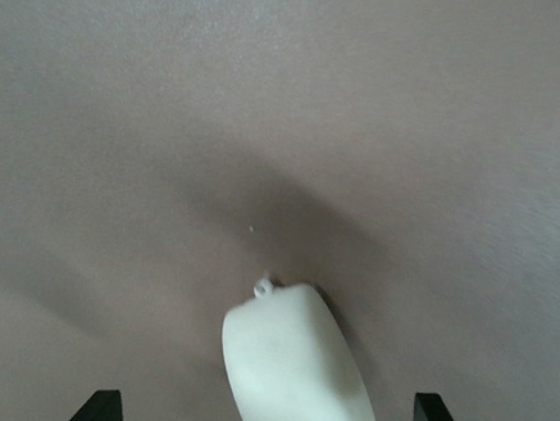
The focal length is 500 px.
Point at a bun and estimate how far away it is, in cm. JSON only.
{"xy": [297, 381], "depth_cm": 15.7}
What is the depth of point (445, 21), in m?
0.157
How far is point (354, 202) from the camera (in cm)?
17.4
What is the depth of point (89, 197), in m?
0.177
